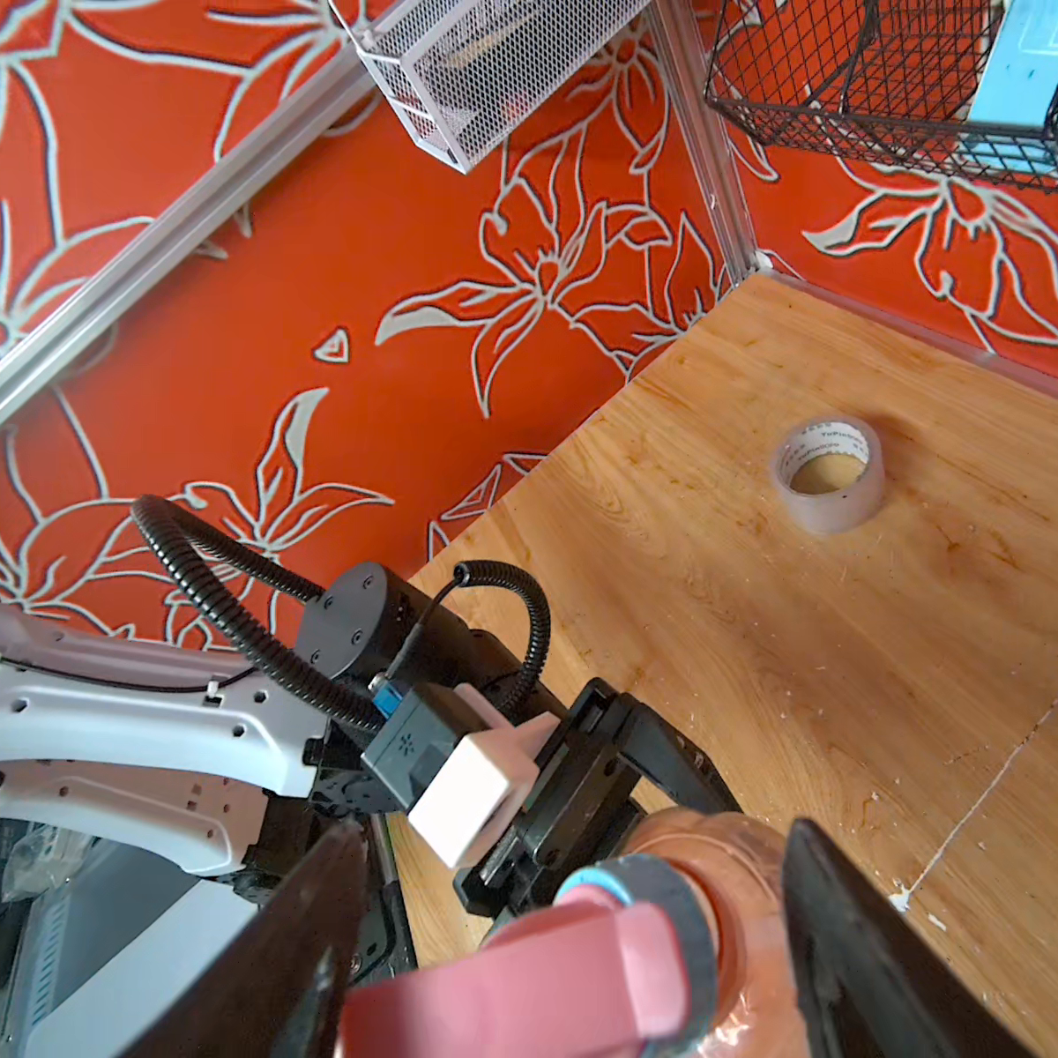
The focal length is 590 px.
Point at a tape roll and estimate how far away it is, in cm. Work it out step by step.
Pixel: (825, 509)
Edges: (806, 422), (857, 524)
Span in pixels = √((857 - 806)² + (524 - 422)²) = 114 px
Actual span ≈ 10.2 cm
Distance = focal length × actual span / span in pixels = 590 × 10.2 / 114 = 52.8 cm
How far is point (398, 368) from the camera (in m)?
0.70
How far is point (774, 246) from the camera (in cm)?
76.1
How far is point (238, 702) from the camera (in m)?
0.33
